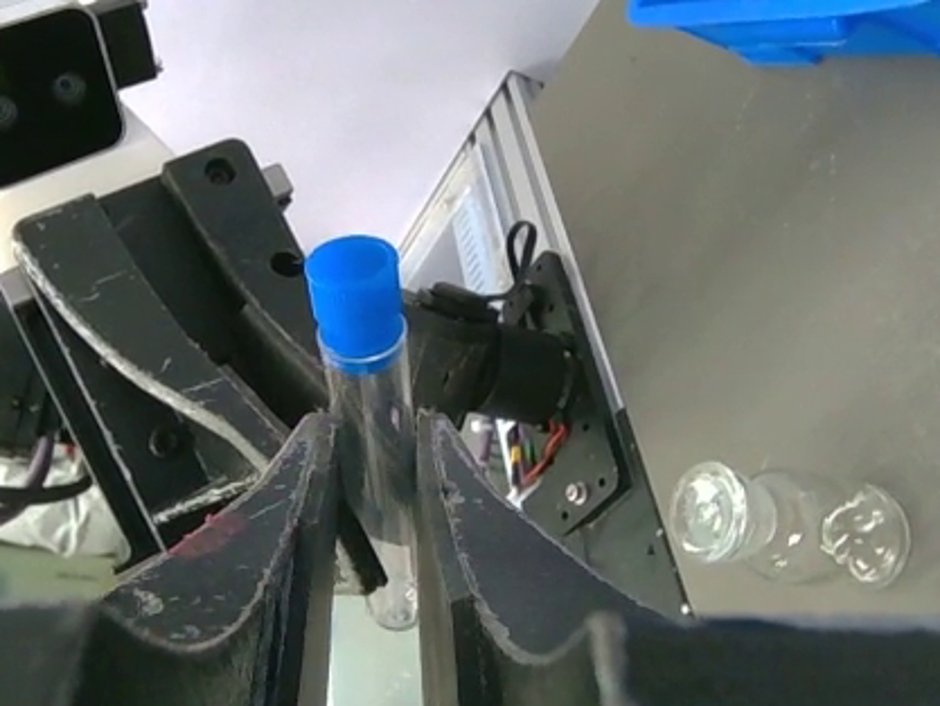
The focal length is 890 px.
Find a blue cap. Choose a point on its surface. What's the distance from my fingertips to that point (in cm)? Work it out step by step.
Where the fingertips would meet: pixel (381, 430), depth ≈ 14.9 cm
Blue cap: pixel (355, 292), depth ≈ 11.6 cm
Forward = object depth − fingertip depth = 11.6 − 14.9 = -3.3 cm
Right of the fingertips ≈ -0.3 cm
Down from the fingertips ≈ -2.2 cm
Distance = √(forward² + right² + down²) = √((-3.3)² + (-0.3)² + (-2.2)²) = 4.0 cm
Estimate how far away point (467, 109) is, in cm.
79.2
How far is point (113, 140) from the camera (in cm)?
23.7
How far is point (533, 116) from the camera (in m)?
0.726
